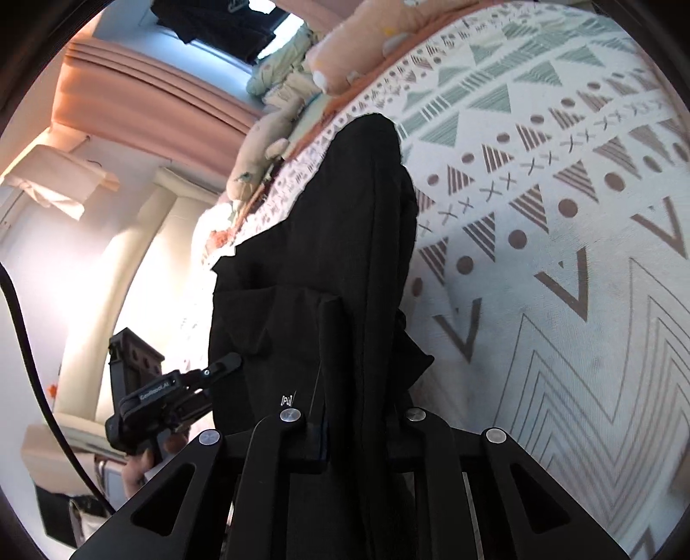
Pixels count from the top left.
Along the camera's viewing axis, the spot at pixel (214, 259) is 103.9cm out.
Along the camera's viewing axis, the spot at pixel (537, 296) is 13.9cm out.
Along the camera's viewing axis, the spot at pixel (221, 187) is 163.6cm out.
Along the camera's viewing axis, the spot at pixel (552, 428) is 10.3cm out.
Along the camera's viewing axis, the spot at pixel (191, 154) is 136.0cm out.
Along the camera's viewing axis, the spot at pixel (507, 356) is 14.3cm out.
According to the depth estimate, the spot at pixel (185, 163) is 139.3cm from the camera.
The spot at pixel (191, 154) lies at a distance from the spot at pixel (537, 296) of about 194.4cm.
